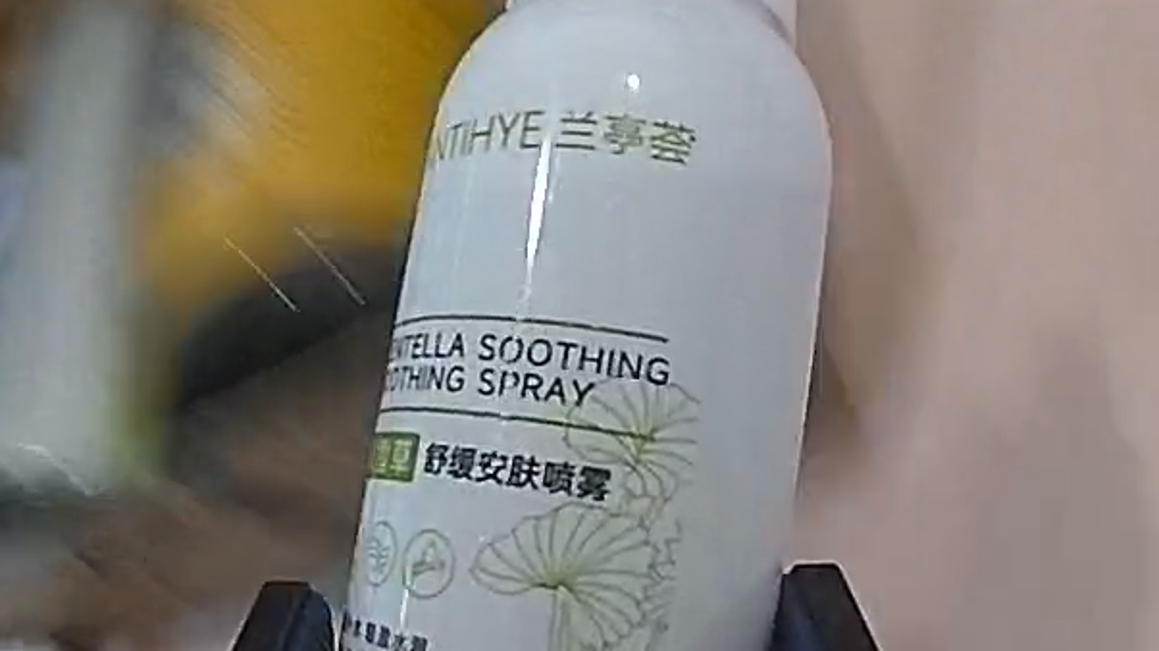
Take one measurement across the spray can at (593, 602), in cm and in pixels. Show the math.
True size: about 4.0 cm
Endpoints: (352, 557), (768, 635)
Size in pixels = sqrt((768 - 352)^2 + (635 - 557)^2) = 423 px
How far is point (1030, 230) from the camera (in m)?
0.267
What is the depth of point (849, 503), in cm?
26.0
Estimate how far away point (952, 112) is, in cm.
29.5
